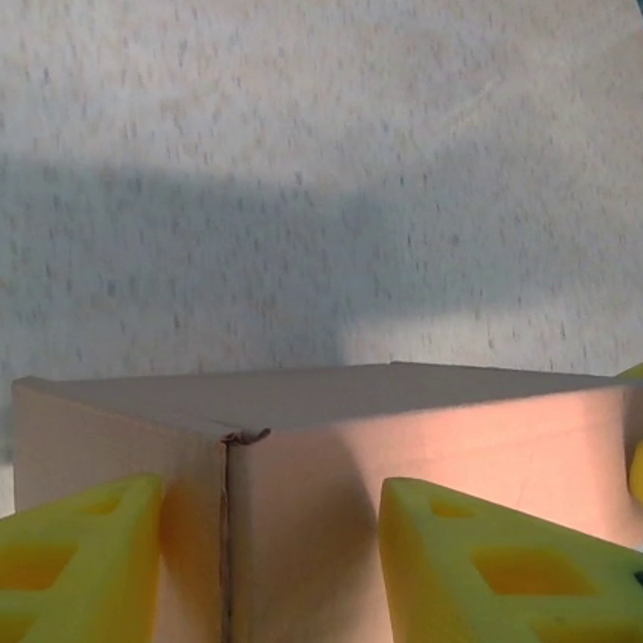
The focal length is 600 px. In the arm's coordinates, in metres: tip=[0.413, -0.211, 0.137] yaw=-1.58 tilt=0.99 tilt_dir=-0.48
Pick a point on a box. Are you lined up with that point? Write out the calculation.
Box: pixel (275, 461)
Going straight down, the gripper lands at: (275, 507)
Offset right in the picture ~ -0.007 m
Offset up in the picture ~ 0.006 m
Picture right, in the arm's axes = (cos(yaw), sin(yaw)) = (cos(-1.58), sin(-1.58)) = (-0.009, -1.000)
Picture up, in the arm's axes = (-sin(yaw), cos(yaw)) = (1.000, -0.009)
Move = offset right * picture right + offset up * picture up = -0.007 * (-0.009, -1.000) + 0.006 * (1.000, -0.009) = (0.006, 0.007) m
New position = tip + move = (0.413, -0.211) + (0.006, 0.007) = (0.419, -0.204) m
Length of the move = sqrt(0.006**2 + 0.007**2) = 0.009 m
Lined up (within 0.02 m)? 0.009 < 0.02, so yes
